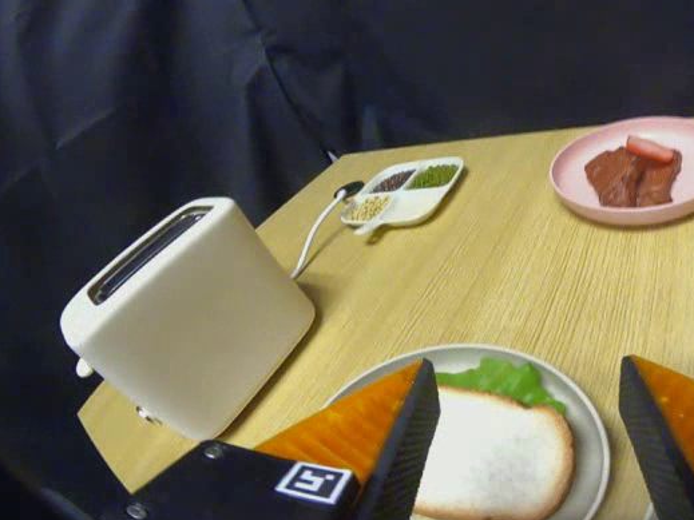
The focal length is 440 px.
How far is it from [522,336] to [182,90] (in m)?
1.012

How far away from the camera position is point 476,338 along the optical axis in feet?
1.121

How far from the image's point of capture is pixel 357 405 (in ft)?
0.421

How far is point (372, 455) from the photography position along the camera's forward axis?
101 millimetres

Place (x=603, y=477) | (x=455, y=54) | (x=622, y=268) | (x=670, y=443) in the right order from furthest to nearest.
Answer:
(x=455, y=54) → (x=622, y=268) → (x=603, y=477) → (x=670, y=443)

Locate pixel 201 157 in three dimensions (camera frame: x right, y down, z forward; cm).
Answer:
(-38.6, -26.6, 104.9)

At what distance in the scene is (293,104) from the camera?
1077mm

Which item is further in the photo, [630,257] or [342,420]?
[630,257]

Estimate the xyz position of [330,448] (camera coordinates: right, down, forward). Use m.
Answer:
(-0.009, 0.055, 0.105)

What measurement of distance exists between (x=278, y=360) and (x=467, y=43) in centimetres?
65.2

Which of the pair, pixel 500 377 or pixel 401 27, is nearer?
pixel 500 377

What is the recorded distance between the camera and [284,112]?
107.3 centimetres

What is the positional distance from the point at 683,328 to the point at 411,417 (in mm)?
235

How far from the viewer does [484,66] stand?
0.675 metres

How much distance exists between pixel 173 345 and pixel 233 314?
6.7cm

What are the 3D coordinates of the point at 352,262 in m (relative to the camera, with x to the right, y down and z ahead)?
(0.006, 0.004, 0.527)

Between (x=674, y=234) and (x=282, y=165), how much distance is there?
97.0 cm

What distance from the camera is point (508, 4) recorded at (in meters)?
0.551

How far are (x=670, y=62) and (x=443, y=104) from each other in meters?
0.463

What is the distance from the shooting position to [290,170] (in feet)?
3.703

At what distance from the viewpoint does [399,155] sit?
73.6cm

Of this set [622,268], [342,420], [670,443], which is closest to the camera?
[670,443]

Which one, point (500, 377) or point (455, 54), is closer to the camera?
point (500, 377)
